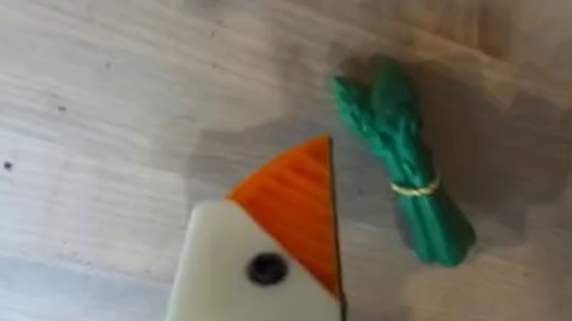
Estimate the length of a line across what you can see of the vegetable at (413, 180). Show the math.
Physical size ≈ 8.9 cm
Edges: (367, 80), (453, 266)
Apparent size = √((453 − 367)² + (266 − 80)²) = 205 px
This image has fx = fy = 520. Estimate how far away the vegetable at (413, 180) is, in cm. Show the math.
Distance = focal length × physical size ÷ apparent size = 520 × 8.9 ÷ 205 = 22.6 cm
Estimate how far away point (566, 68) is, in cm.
25.0
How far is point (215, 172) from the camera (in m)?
0.218
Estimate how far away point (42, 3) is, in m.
0.194
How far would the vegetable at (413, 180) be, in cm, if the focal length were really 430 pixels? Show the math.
Distance = focal length × physical size ÷ apparent size = 430 × 8.9 ÷ 205 = 18.7 cm
